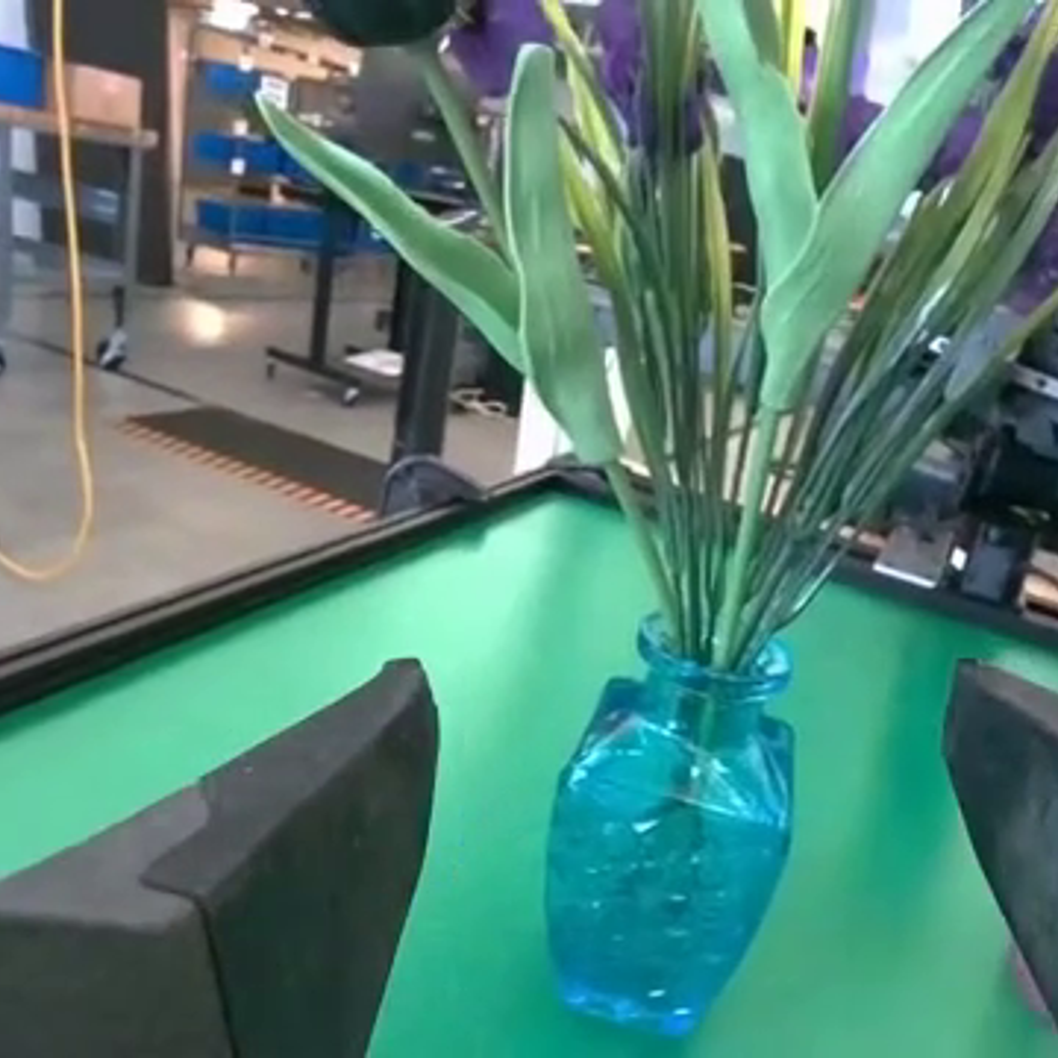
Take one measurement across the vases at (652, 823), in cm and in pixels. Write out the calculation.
True span ≈ 6.7 cm
Edges: (557, 802), (786, 854)
Apparent span = √((786 − 557)² + (854 − 802)²) = 235 px
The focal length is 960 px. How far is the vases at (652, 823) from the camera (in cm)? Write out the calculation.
Depth = focal length × true span ÷ apparent span = 960 × 6.7 ÷ 235 = 27.4 cm
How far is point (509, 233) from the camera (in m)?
0.207
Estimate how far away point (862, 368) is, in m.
0.260
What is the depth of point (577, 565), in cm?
67.6
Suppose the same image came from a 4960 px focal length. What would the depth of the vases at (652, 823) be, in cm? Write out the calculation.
Depth = focal length × true span ÷ apparent span = 4960 × 6.7 ÷ 235 = 141.4 cm
